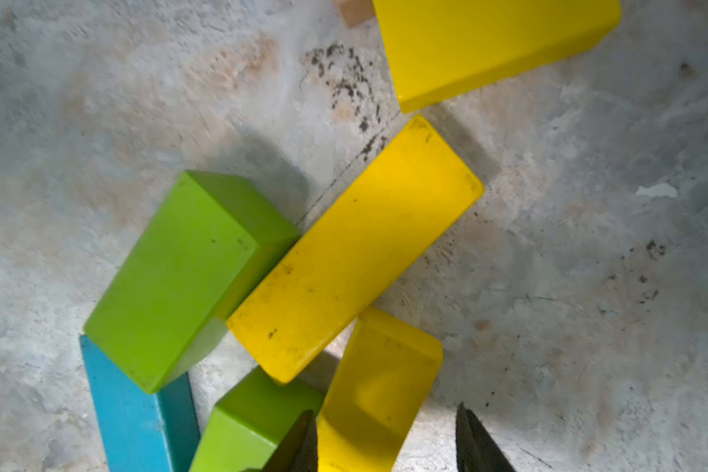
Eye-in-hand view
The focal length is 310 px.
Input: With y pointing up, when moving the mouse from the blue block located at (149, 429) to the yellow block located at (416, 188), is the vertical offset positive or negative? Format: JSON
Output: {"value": "positive"}
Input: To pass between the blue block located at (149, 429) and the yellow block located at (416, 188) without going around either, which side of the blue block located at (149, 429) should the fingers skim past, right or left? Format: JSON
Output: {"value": "right"}
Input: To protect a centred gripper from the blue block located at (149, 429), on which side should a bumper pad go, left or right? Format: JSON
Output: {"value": "left"}
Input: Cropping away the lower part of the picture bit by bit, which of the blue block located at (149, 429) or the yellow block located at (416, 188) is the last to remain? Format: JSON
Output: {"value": "the yellow block"}
